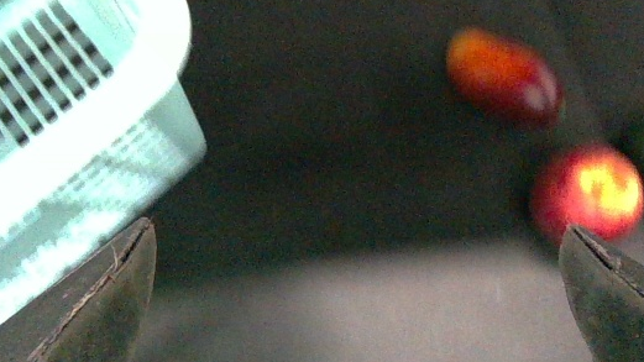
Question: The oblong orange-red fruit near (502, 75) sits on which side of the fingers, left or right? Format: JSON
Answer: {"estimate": "right"}

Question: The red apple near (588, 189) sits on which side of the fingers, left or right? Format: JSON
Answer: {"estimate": "right"}

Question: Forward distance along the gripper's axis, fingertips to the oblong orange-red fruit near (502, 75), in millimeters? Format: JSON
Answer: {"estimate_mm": 333}

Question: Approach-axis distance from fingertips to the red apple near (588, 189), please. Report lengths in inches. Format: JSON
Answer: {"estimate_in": 8.7}

